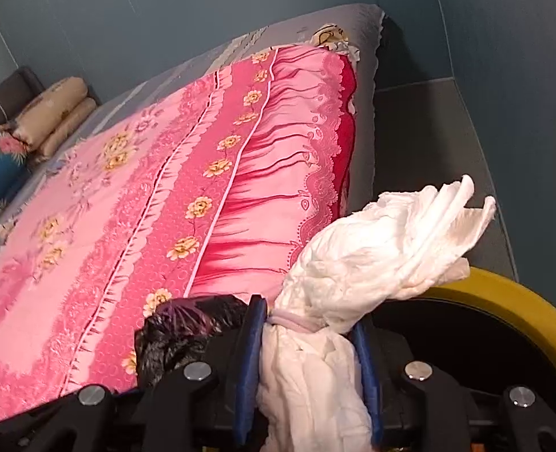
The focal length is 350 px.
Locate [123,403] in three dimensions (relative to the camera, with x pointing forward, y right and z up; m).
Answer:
(0.075, -0.040, -0.045)

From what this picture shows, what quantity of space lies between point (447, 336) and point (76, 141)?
1.833 m

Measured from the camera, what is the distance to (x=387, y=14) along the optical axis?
4.283ft

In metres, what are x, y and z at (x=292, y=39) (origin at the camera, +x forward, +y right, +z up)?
(1.095, 0.040, 0.641)

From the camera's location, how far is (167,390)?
0.078m

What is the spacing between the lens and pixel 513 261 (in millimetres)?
726

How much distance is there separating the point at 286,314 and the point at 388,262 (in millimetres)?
38

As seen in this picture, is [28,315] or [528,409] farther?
[28,315]

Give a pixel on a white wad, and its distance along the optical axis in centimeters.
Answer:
(380, 256), 9.4 centimeters

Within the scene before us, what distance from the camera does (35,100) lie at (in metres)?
1.720

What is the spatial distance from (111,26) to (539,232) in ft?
7.107

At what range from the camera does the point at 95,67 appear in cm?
185.9

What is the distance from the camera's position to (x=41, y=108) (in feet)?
5.292

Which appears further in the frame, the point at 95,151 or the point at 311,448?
the point at 95,151

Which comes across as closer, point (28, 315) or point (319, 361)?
point (319, 361)

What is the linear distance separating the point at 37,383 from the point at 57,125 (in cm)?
177.8

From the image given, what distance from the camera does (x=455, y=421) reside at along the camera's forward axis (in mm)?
63

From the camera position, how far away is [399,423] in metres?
0.070
